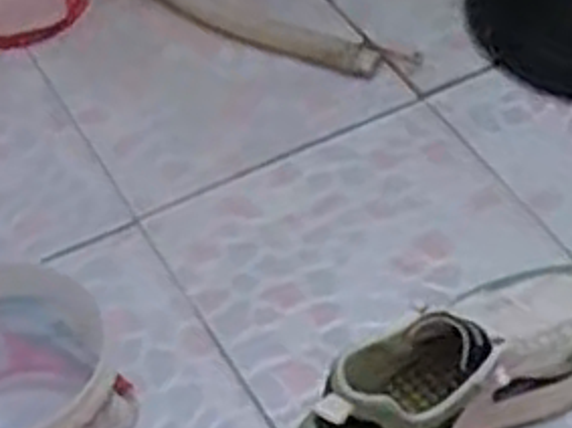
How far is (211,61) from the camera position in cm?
116.1

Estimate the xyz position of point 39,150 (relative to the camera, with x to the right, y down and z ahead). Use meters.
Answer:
(-0.218, -0.056, 1.063)

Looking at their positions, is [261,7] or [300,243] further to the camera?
[261,7]

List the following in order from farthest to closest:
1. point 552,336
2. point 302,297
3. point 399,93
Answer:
1. point 399,93
2. point 302,297
3. point 552,336

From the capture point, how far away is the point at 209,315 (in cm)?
96.2

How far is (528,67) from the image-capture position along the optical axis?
1132mm

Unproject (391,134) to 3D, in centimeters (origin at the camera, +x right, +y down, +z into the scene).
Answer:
(9.4, -7.2, 109.5)

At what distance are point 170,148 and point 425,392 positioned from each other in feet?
1.207

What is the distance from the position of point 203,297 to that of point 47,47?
33.7 cm

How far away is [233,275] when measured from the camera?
0.987m

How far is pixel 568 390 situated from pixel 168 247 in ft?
1.103

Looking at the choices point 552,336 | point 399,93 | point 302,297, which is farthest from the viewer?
point 399,93

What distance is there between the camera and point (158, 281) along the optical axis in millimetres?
982

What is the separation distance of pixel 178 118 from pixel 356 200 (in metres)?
0.189

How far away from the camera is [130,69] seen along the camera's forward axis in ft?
3.753

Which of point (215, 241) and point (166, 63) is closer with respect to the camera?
point (215, 241)

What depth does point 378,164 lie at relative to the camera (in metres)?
1.066

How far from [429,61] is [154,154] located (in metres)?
0.281

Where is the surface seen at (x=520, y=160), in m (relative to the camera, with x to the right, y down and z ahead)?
(0.202, -0.046, 1.063)

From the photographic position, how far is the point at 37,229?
100.6 centimetres

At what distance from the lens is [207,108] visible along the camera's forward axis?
1.120 meters

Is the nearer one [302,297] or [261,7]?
[302,297]

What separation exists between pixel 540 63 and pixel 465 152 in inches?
5.06
